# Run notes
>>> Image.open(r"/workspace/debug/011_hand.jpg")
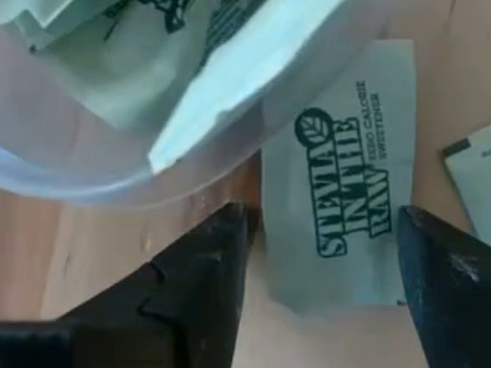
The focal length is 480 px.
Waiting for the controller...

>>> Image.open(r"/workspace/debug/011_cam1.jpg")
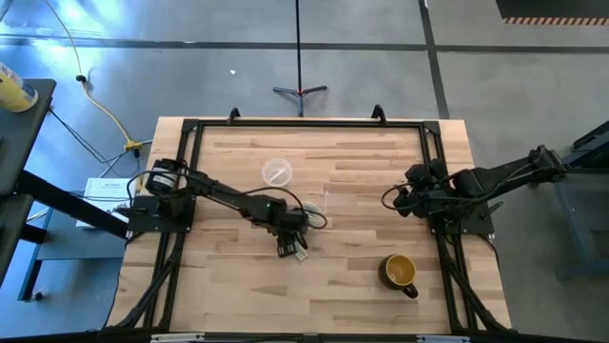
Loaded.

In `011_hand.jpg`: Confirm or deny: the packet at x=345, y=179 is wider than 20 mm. yes
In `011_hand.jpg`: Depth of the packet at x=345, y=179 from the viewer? 106 mm
